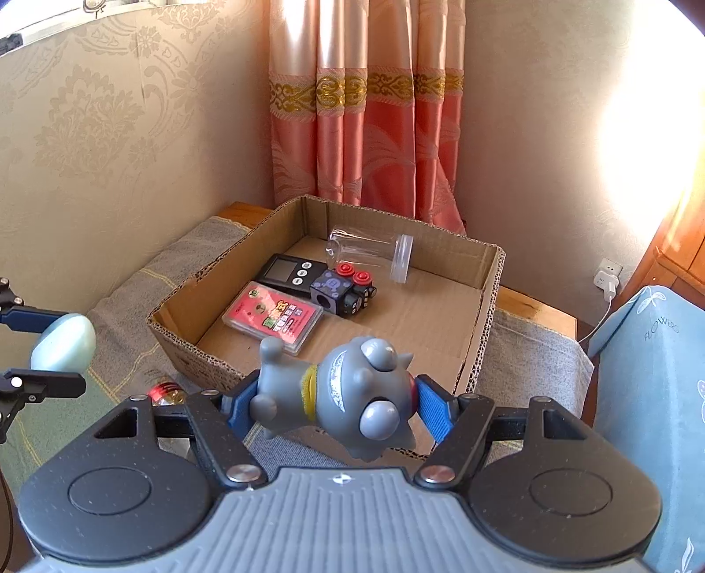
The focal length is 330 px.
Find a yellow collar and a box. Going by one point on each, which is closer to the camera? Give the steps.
Yellow collar: at (310, 393), depth ~ 12.0 cm
Box: at (494, 281), depth ~ 28.0 cm
Depths: 12.0 < 28.0
Answer: yellow collar
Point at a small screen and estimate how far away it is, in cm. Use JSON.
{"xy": [287, 268], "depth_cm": 36.8}
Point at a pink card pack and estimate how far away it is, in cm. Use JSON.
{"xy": [273, 317], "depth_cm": 30.8}
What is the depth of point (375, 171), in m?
0.679
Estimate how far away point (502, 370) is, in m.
0.300
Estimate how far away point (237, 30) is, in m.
0.357
